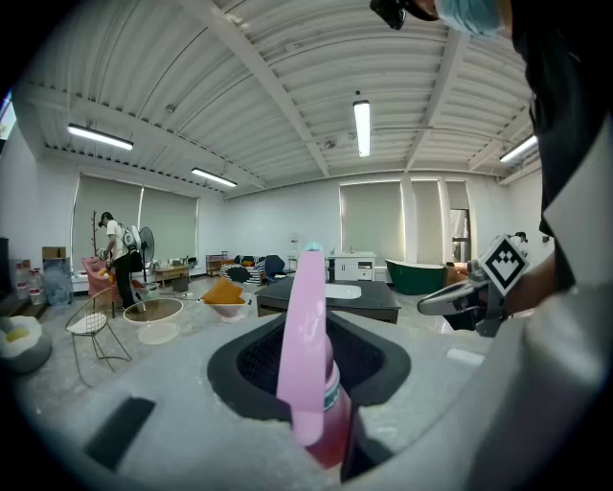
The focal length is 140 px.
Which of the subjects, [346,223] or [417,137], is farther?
[346,223]

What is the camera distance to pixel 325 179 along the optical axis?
3.774 meters

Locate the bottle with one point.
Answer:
(315, 384)

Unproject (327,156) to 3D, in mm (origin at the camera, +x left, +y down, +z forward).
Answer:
(-453, -1951, 2953)

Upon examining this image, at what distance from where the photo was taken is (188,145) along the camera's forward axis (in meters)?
1.918

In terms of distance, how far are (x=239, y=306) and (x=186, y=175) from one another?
13.078 feet

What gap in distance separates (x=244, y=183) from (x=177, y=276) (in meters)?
3.438

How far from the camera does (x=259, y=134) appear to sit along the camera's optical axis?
84.17 inches

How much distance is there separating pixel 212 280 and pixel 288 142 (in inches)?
163.30

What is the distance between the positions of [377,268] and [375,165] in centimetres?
250.1

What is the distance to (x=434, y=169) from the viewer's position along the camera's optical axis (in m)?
2.573

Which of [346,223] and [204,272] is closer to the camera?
[346,223]

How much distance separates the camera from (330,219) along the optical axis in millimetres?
3705

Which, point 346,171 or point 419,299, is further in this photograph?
point 346,171

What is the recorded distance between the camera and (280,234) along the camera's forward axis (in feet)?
13.773

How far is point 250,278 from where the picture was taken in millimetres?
3644

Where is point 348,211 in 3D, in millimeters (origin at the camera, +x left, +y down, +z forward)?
(-1067, -827, 3612)

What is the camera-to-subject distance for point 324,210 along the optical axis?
148.45 inches
